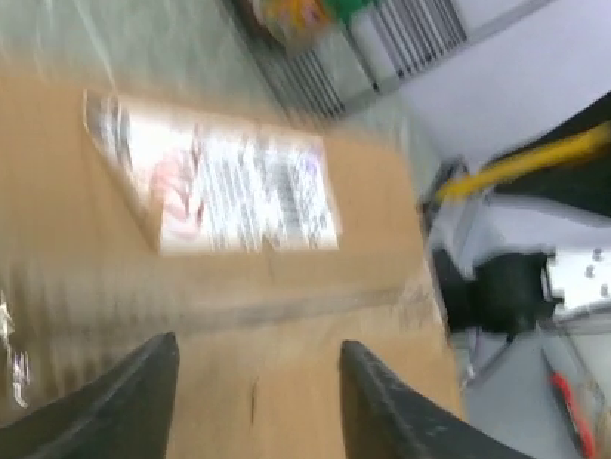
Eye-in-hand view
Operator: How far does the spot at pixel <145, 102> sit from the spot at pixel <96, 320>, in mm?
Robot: roughly 88 millimeters
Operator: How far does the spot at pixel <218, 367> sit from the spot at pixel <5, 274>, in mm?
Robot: roughly 81 millimeters
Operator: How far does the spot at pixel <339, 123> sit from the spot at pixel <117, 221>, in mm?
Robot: roughly 506 millimeters
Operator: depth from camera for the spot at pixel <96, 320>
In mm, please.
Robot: roughly 175 millimeters
